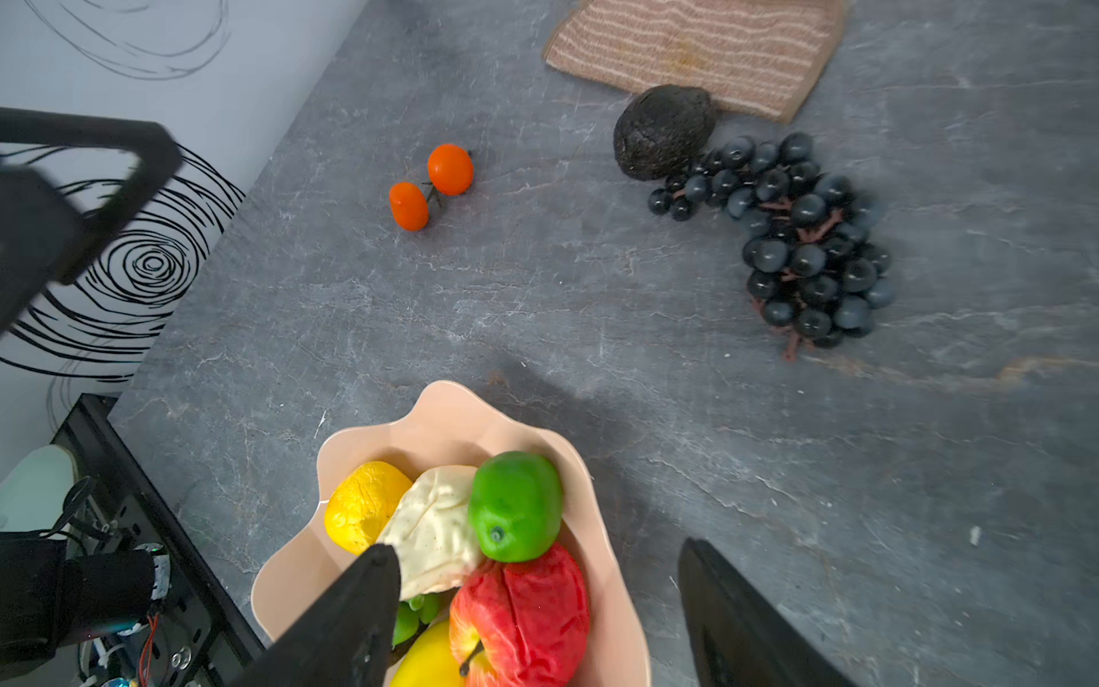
Q1. From where this photo was taken, how far away is the lime?
a) 0.19 meters
b) 0.27 meters
A1. a) 0.19 meters

Q2. How wide is the lime, for grasping purposes?
a) 0.02 meters
b) 0.05 meters
c) 0.10 meters
A2. b) 0.05 meters

